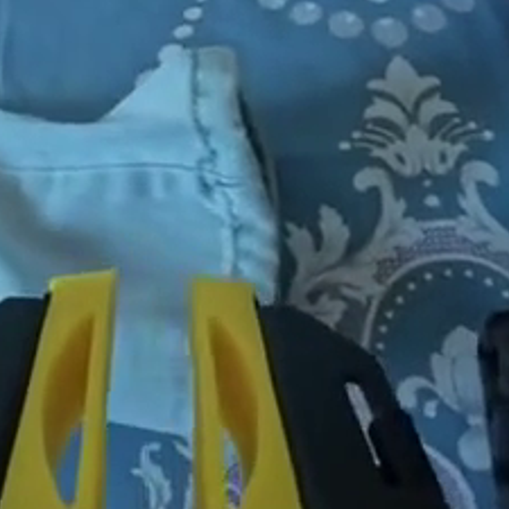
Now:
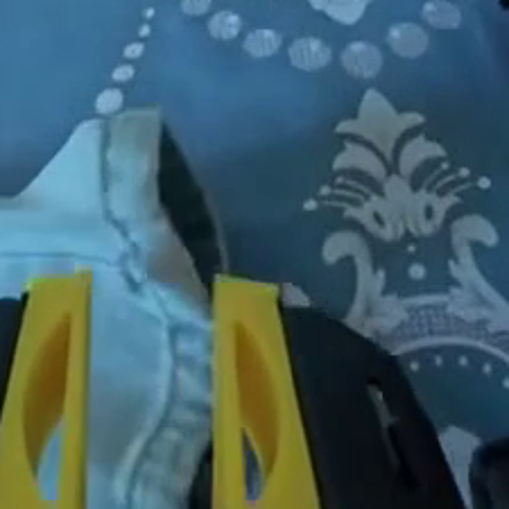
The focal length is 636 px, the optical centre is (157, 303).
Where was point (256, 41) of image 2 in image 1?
[300, 12]
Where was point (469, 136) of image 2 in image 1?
[477, 98]
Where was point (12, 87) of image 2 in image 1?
[81, 37]
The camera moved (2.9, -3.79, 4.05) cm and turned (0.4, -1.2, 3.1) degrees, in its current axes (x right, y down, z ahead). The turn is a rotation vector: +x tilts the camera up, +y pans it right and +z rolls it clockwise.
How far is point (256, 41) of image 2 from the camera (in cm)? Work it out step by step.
In image 1: (300, 12)
Lens distortion: too large to triangulate
Depth ≈ 26.9 cm
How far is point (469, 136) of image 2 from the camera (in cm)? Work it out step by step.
In image 1: (477, 98)
Lens distortion: too large to triangulate
Depth ≈ 22.8 cm
